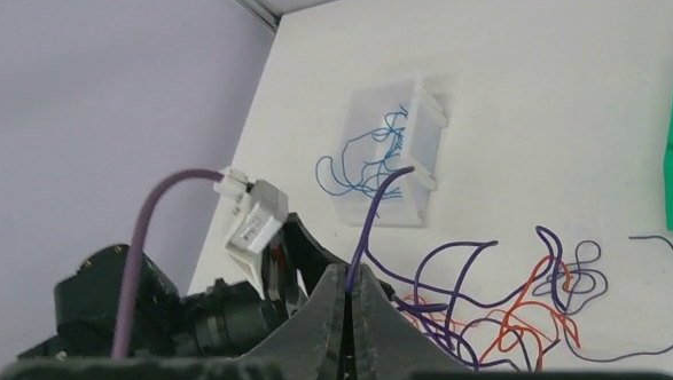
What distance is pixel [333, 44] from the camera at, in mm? 861 mm
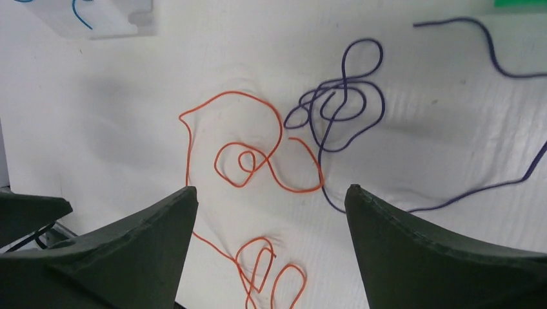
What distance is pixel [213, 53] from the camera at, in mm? 237 mm
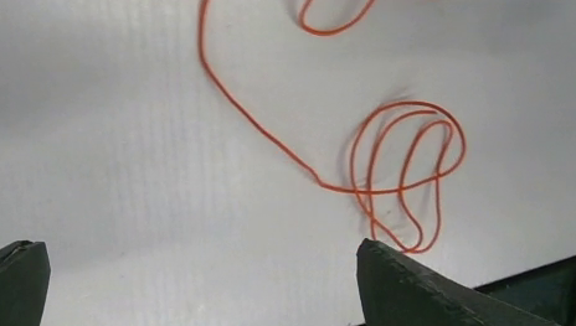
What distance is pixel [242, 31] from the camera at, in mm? 224 mm
